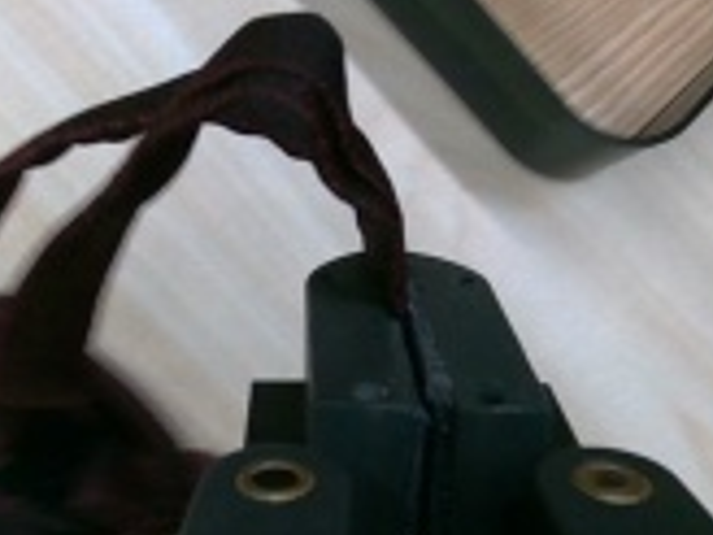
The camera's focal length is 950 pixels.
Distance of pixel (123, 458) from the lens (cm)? Approximately 17.9 cm.
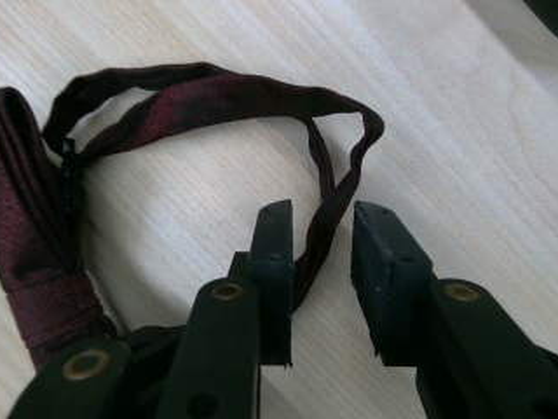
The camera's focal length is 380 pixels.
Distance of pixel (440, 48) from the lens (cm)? Approximately 11.9 cm.
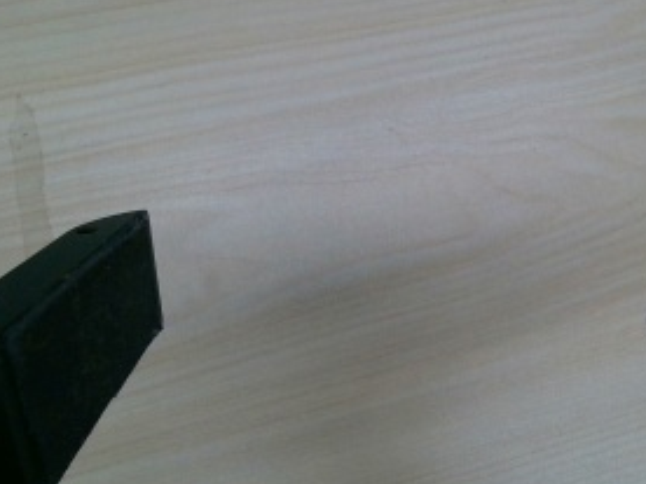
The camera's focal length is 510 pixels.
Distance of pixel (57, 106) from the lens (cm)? Approximately 19.1 cm.
